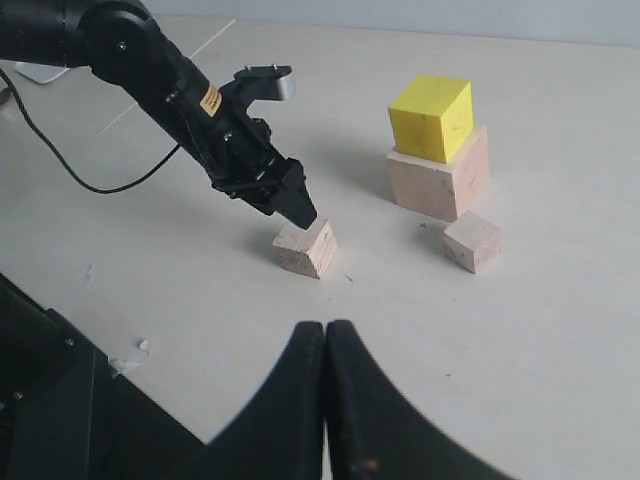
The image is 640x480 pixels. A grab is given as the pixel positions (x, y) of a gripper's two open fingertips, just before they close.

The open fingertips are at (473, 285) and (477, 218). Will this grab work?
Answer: No

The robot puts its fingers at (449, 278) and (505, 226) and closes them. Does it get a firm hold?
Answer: Yes

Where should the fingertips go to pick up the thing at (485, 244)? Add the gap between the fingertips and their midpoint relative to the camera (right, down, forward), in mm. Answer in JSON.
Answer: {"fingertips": [[447, 278], [501, 223]], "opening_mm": 88, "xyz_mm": [162, 31, 513]}

